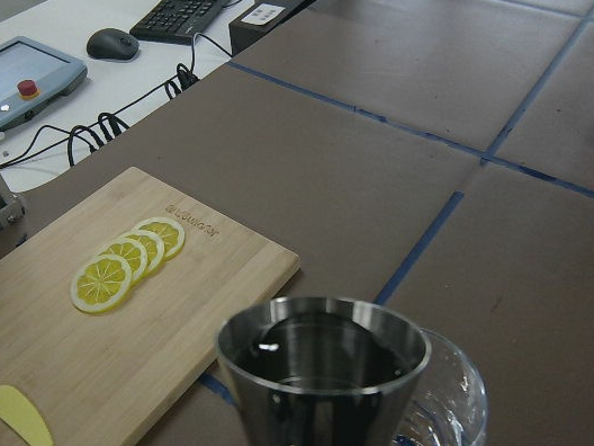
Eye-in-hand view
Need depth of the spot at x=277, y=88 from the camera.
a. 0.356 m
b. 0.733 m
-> b
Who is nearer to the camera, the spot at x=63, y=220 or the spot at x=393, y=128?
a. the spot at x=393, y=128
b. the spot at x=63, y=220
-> b
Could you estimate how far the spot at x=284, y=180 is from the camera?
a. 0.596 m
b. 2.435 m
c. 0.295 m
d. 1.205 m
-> a
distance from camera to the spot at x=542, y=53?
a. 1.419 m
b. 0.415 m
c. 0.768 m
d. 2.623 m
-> c
